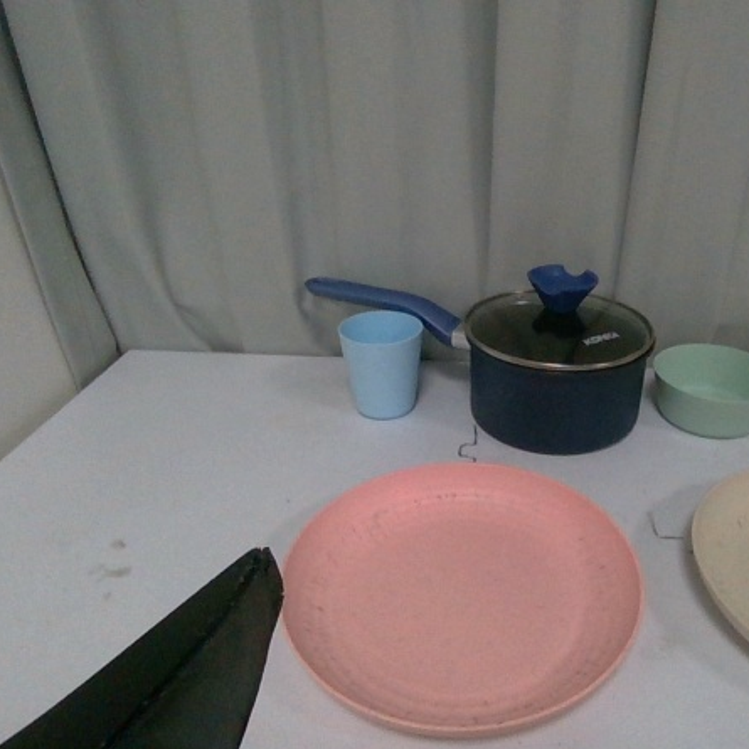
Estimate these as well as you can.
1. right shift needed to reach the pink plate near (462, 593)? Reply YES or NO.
NO
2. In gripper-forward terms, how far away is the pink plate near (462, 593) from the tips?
approx. 251mm
